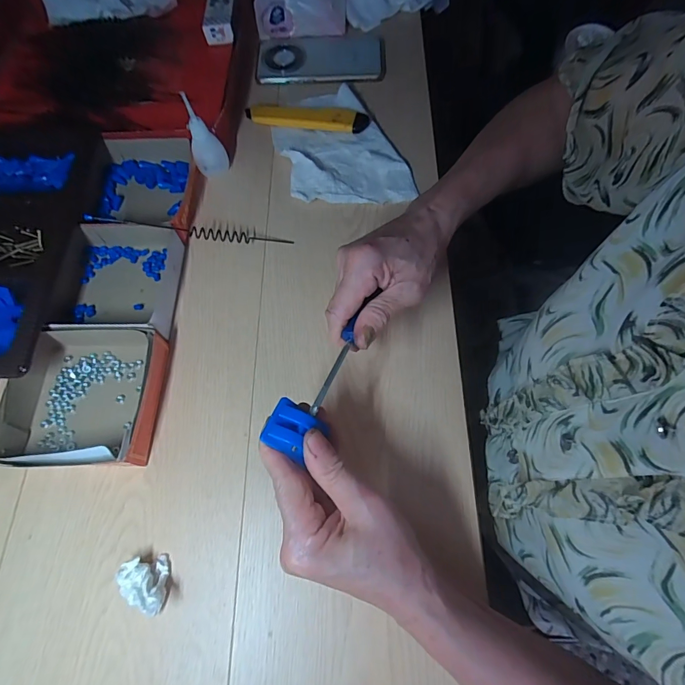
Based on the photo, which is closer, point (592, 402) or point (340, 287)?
point (592, 402)

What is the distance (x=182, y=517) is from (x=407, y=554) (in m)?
0.196

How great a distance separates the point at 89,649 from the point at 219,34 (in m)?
0.685

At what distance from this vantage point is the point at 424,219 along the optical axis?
320 mm

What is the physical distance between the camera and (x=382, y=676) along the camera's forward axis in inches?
11.17

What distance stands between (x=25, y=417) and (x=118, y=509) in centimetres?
12.6

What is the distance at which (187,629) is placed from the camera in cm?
30.3

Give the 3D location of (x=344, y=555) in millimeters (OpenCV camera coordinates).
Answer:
(2, 129, 238)

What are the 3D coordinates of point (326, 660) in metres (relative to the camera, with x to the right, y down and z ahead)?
(-0.012, 0.235, 0.290)

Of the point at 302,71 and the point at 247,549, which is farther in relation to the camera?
the point at 302,71

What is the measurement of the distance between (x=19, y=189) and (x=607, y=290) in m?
0.600

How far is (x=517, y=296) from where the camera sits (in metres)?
1.124

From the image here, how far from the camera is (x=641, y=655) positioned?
207 mm

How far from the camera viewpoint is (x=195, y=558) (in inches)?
12.70

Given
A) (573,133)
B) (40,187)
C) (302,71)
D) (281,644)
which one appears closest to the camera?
(281,644)

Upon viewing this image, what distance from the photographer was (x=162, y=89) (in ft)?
1.750

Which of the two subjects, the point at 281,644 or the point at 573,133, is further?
the point at 573,133

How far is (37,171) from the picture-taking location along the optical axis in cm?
46.9

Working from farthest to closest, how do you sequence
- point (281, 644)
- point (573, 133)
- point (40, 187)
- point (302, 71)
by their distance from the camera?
point (302, 71) → point (40, 187) → point (573, 133) → point (281, 644)

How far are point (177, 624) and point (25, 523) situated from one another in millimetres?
159

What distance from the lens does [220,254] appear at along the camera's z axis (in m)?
0.419

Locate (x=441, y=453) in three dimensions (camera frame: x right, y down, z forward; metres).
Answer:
(0.087, 0.098, 0.347)

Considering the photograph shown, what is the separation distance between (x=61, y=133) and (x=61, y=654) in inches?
21.40
